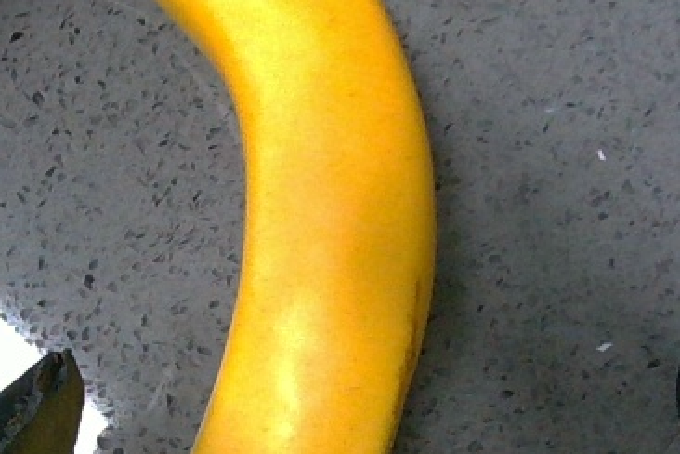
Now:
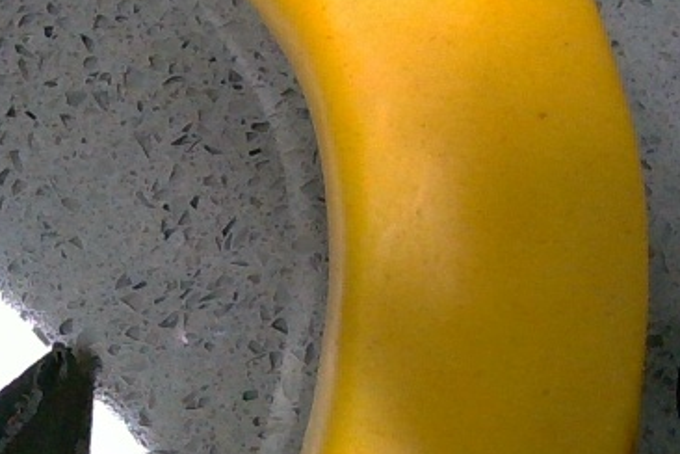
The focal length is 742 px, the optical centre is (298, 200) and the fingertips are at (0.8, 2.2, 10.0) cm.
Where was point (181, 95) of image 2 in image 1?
[163, 114]
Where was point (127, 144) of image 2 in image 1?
[129, 147]
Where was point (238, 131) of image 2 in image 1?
[201, 134]
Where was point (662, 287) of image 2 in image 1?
[499, 223]
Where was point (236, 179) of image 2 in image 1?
[201, 166]
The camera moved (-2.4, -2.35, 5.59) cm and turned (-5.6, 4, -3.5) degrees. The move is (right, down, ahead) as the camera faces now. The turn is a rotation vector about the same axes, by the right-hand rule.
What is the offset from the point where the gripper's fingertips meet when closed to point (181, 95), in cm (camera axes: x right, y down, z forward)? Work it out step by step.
In image 1: (163, 114)
Lens distortion: small
Corrected for the turn = (163, 114) rotated by (5.6, -4, 3.5) degrees = (114, 28)
Disparity in x = 114 - 181 = -67 px
Pixels from centre = 114 - 298 = -184 px
Depth = (focal length × move right - pixels from centre × move ahead) / disparity = (742 × (-2.4) - (-184) × 5.59) / (-67) = (-1780.8 - (-1028.56)) / (-67) = -752.24 / (-67) = 11.2 cm
Right of the camera = (x - centre x) × depth / focal length = (181 - 298) × 11.2 / 742 = -1.8 cm
Down from the camera = (y - centre y) × depth / focal length = (95 - 200) × 11.2 / 742 = -1.6 cm
From the fingertips = (right, down, depth) - fingertips = (-1.8, -1.6, 11.2) - (0.8, 2.2, 10.0) = (-2.6, -3.8, 1.2) cm
Is that point where the fingertips would close? no
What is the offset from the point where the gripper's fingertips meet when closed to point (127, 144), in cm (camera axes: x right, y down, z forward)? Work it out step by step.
In image 1: (129, 147)
Lens distortion: small
Corrected for the turn = (129, 147) rotated by (5.6, -4, 3.5) degrees = (77, 59)
Disparity in y = 59 - 144 = -85 px
Pixels from centre = 59 - 200 = -141 px
Depth = (focal length × move down - pixels from centre × move ahead) / disparity = (742 × (-2.35) - (-141) × 5.59) / (-85) = (-1743.7 - (-788.19)) / (-85) = -955.51 / (-85) = 11.2 cm
Right of the camera = (x - centre x) × depth / focal length = (127 - 298) × 11.2 / 742 = -2.6 cm
Down from the camera = (y - centre y) × depth / focal length = (144 - 200) × 11.2 / 742 = -0.8 cm
From the fingertips = (right, down, depth) - fingertips = (-2.6, -0.8, 11.2) - (0.8, 2.2, 10.0) = (-3.4, -3.0, 1.2) cm
Is that point where the fingertips would close? no
